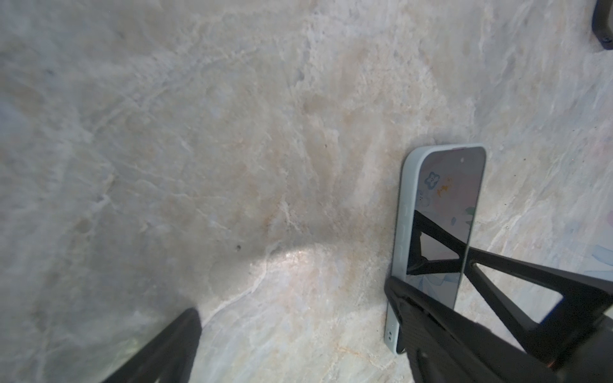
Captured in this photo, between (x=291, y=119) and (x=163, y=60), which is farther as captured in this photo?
(x=291, y=119)

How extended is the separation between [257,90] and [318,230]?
0.070 m

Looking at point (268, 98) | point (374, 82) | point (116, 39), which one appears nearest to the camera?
point (116, 39)

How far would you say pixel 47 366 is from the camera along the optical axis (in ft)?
0.252

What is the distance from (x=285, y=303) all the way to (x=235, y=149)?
0.265 ft

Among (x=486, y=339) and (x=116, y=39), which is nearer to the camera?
(x=116, y=39)

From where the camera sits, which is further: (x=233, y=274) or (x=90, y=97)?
(x=233, y=274)

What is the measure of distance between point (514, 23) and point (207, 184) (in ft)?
0.736

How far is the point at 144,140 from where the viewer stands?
74 millimetres

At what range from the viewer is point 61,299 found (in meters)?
0.074

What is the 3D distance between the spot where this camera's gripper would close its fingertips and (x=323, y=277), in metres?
0.035

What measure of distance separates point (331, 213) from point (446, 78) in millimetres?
107

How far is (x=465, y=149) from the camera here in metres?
0.140

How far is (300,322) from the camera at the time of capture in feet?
0.412

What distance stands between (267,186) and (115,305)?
7.2cm

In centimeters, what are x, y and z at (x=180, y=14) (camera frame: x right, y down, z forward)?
(-4.0, -5.6, 7.1)

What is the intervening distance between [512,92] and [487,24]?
62 mm

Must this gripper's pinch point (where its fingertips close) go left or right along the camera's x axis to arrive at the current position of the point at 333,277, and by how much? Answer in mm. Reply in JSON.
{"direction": "right", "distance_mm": 20}

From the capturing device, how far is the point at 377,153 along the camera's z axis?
12.2 cm

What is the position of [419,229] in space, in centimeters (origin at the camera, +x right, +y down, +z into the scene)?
(7.8, 2.0, 14.2)

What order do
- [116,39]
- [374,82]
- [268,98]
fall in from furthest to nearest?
[374,82]
[268,98]
[116,39]

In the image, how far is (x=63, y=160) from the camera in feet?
0.218

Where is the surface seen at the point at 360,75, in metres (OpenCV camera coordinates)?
(0.029, -0.056, 0.105)

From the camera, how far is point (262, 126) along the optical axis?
0.090 metres

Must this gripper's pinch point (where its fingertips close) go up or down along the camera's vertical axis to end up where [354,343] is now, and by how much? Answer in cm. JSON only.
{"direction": "down", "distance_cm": 4.8}

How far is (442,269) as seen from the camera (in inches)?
6.33

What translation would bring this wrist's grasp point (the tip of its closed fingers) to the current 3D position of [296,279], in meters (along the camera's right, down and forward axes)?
(-0.002, -0.009, 0.023)
